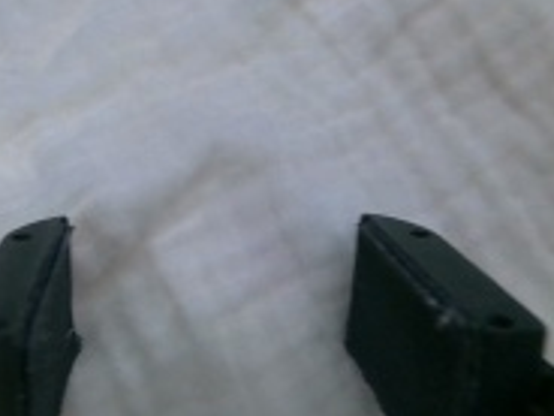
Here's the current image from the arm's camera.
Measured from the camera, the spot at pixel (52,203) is 10.9 centimeters away.
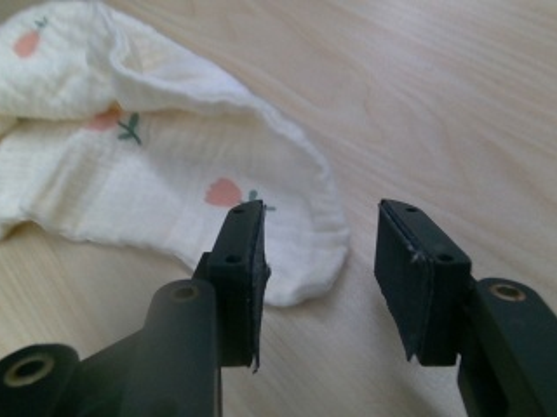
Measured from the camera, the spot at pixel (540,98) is 14.8 centimeters away.
